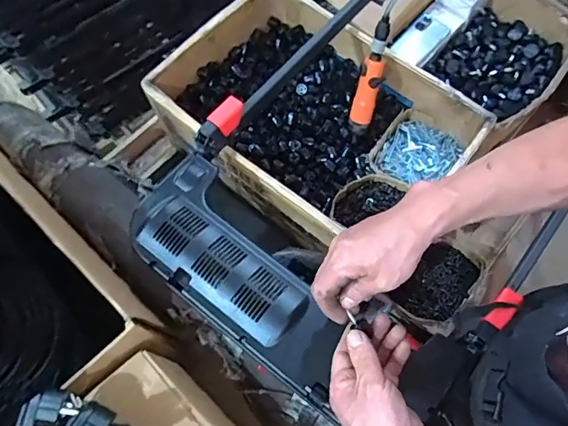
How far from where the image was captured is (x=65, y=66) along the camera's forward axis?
5.960 feet

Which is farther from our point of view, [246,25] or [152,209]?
[246,25]

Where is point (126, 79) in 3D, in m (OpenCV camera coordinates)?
(-0.566, -0.483, 1.786)

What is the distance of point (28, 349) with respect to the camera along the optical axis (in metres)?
0.54

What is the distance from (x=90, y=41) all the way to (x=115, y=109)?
262mm

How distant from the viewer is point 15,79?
1906 millimetres

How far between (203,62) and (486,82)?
57.1cm

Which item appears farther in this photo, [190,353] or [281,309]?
[190,353]

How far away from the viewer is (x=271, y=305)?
58.7 cm

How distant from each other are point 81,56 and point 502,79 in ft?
4.96

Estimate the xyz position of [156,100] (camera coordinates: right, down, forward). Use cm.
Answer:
(-21.2, -18.8, 81.9)

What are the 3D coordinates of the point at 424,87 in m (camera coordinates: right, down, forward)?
(0.255, -0.226, 0.828)

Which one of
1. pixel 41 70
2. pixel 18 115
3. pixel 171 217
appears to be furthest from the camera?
pixel 41 70

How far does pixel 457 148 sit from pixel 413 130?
0.304ft

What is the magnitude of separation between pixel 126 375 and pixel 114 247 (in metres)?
0.22

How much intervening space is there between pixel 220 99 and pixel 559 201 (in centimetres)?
63.8

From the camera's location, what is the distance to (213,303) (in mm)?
599

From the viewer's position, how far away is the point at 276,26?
3.321ft

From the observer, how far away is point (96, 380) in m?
0.54

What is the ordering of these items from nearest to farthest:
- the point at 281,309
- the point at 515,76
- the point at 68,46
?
the point at 281,309
the point at 515,76
the point at 68,46

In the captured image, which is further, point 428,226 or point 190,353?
point 190,353

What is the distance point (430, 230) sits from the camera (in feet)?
1.46

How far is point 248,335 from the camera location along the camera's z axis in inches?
22.71
